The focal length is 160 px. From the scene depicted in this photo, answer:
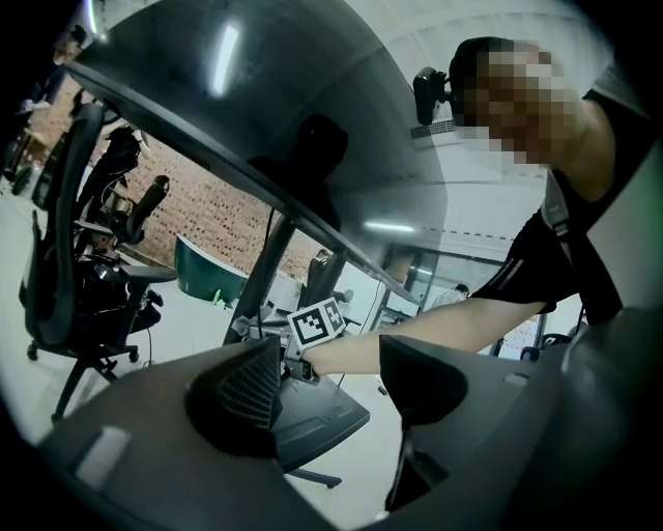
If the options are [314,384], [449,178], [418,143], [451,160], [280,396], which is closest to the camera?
[314,384]

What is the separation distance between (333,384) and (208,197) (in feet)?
9.664

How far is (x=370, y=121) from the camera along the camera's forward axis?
0.264 m

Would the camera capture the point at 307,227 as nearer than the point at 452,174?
Yes

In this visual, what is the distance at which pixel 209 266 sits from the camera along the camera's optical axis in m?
1.796

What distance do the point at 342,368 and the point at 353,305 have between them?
371.7 cm

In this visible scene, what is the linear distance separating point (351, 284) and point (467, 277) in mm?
2693

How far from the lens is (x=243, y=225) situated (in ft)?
8.381

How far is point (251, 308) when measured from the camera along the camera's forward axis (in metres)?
0.316

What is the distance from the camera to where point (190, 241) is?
197.7 cm

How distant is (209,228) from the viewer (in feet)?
7.091

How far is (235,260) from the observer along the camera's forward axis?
8.413 feet

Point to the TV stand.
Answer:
[310, 410]

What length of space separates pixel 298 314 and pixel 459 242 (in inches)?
143.61

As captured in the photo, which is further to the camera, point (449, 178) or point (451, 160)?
point (449, 178)

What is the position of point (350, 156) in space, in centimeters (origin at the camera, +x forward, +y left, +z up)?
(25.0, -3.4, 19.3)

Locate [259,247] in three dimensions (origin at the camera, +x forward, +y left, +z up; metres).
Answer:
(2.837, 1.384, 0.298)

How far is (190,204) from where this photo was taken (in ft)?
6.119
